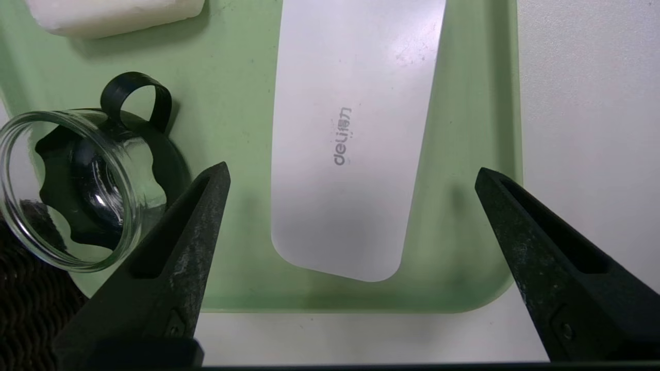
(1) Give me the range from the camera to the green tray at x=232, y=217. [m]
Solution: 0.189 meters.
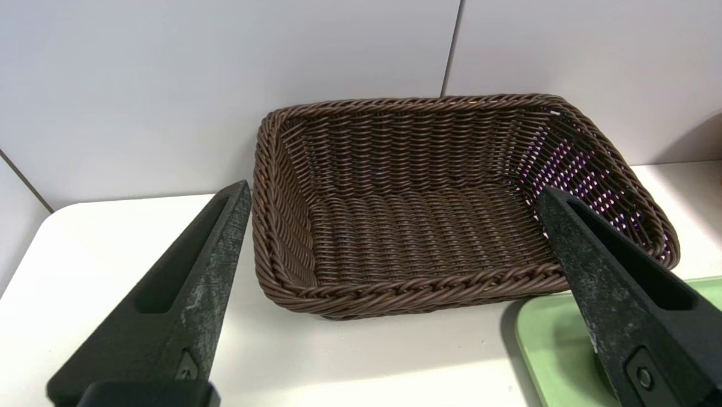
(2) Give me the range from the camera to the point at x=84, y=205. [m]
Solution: 0.402 meters.
